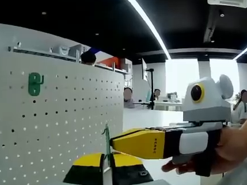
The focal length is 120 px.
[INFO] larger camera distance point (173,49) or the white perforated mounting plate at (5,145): Point (173,49)
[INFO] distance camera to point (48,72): 209 mm
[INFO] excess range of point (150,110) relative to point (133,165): 1901 mm
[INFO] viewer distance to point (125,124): 1108 mm
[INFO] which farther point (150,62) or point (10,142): Point (150,62)
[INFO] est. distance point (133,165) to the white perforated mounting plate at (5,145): 217 mm
